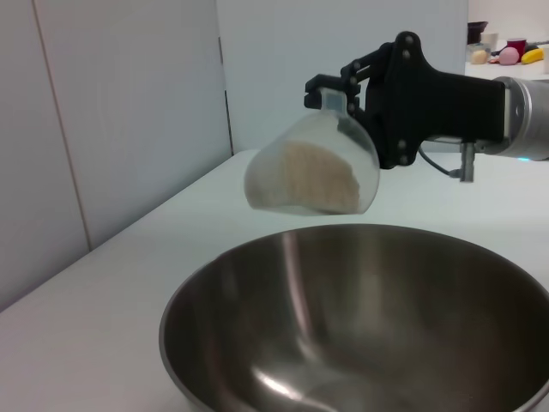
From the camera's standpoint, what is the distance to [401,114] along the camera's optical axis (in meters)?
0.377

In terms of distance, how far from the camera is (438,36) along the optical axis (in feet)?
2.555

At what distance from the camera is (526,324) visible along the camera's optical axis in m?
0.304

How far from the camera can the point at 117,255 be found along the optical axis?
595 millimetres

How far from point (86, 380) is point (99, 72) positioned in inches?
14.85

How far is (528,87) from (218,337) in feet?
0.952

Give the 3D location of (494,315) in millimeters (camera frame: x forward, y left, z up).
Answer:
(333, -142, -68)

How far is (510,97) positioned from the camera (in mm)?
395

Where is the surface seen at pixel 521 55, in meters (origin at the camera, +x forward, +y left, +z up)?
(1.788, -0.858, 0.519)

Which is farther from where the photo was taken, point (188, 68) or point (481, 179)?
point (188, 68)

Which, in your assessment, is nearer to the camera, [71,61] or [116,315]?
[116,315]

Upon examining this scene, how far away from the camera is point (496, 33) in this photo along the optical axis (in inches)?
82.33

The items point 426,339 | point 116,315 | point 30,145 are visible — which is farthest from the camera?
point 30,145

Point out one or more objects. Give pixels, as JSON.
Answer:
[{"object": "rice", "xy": [318, 176]}]

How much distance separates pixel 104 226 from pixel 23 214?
124mm

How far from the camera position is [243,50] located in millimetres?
886

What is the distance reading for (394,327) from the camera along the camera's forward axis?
0.392 metres

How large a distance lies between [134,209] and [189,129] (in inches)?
7.03
